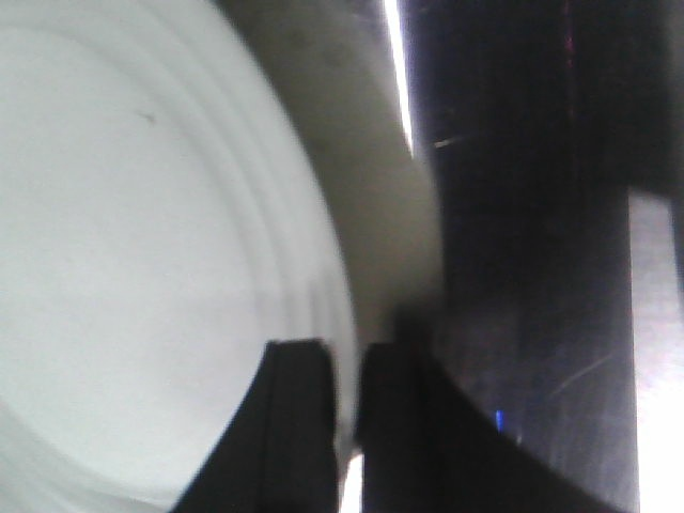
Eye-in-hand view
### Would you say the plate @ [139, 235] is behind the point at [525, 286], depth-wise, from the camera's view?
Yes.

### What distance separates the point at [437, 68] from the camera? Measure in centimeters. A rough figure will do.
10 centimeters.

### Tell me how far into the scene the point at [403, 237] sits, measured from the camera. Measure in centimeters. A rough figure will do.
13 centimeters.

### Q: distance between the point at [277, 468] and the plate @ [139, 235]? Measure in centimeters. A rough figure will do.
9 centimeters.

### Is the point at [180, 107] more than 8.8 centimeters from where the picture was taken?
Yes.

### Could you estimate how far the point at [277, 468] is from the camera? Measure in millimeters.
75 millimeters.

